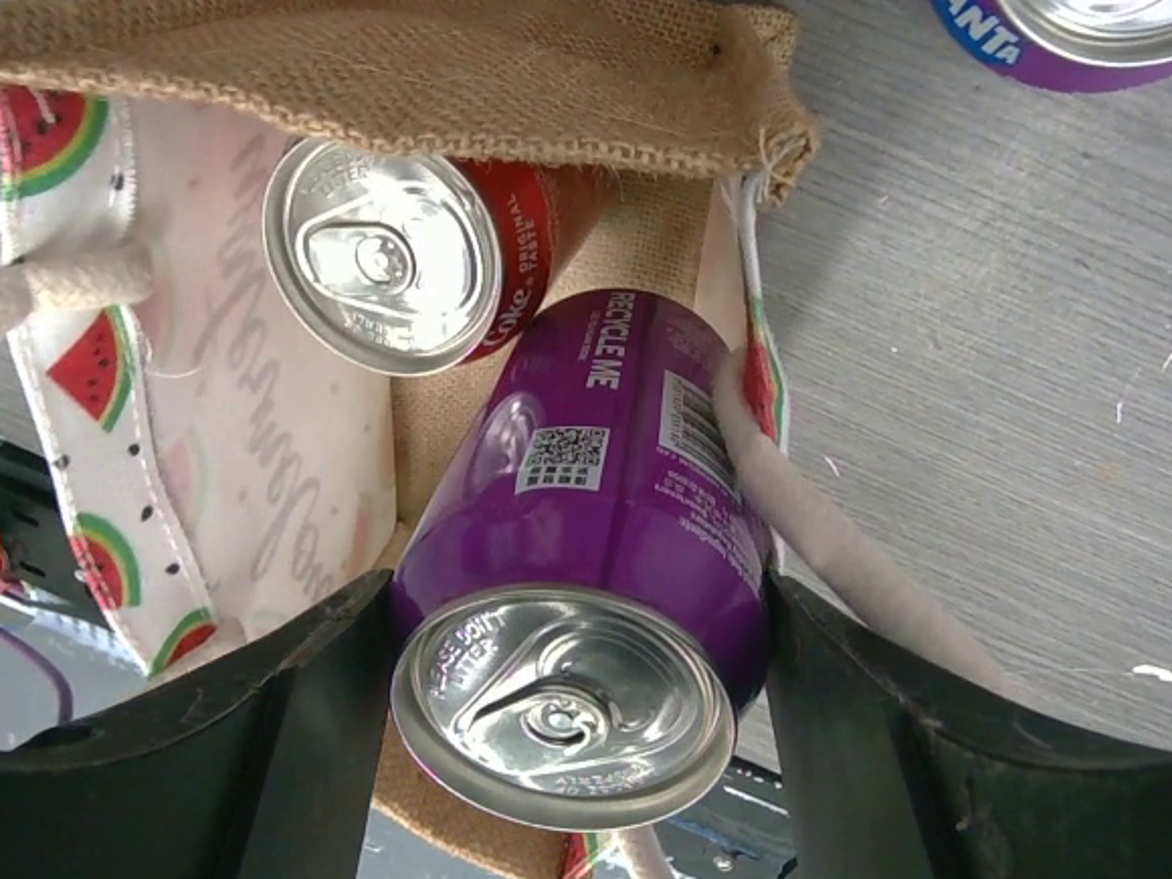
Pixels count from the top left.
Prompt: Determine the physical width of the purple can at pixel [580, 465]. Report lengths in cm. Digits only.
Response: 5.9

Prompt: The bag — depth in cm? Digits only.
Response: 13.2

Prompt: Give an estimate of the distance between the bag at pixel [399, 71] and the purple can at pixel [580, 465]. Report lengths in cm. Digits only.
Response: 7.3

Prompt: Please report the distance between the lens and the red can at pixel [382, 251]. Report lengths in cm. Digits only.
Response: 16.4

